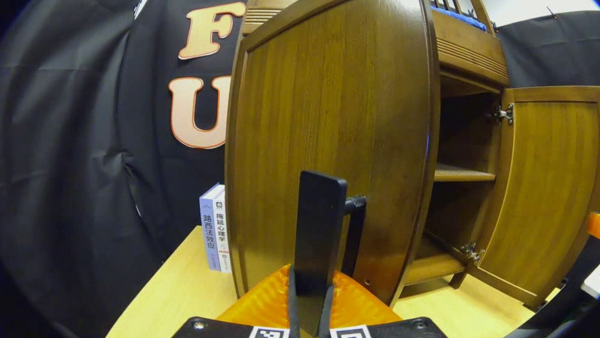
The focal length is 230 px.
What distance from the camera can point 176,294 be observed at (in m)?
0.41

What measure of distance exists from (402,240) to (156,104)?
1.03m

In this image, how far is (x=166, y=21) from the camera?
717 mm

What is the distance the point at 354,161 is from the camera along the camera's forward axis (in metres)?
0.14

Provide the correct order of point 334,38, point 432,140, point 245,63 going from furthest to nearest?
point 245,63
point 334,38
point 432,140

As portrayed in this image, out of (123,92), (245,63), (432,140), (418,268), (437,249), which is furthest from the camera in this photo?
(123,92)

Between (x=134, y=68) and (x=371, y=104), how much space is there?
1082mm

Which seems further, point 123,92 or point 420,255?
point 123,92

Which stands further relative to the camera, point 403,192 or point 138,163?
point 138,163

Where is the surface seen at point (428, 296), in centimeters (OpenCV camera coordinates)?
(33.3, 39.6, 45.0)

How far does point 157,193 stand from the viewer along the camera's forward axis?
0.89m

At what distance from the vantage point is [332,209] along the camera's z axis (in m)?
0.10

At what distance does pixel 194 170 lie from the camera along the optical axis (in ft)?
2.93

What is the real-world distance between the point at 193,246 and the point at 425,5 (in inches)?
33.43

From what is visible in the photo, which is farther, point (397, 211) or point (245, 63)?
point (245, 63)

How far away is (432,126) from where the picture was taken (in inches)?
3.68

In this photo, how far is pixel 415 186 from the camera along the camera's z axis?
0.336ft

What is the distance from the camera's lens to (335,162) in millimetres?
154

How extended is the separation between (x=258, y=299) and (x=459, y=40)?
536 mm

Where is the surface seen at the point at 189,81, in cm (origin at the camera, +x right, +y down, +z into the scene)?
(-46.2, -40.2, 80.1)

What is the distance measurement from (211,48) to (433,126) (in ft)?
3.21

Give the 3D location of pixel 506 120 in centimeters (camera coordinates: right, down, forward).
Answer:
(43.9, -11.0, 32.9)

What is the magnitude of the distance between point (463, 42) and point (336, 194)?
478 millimetres
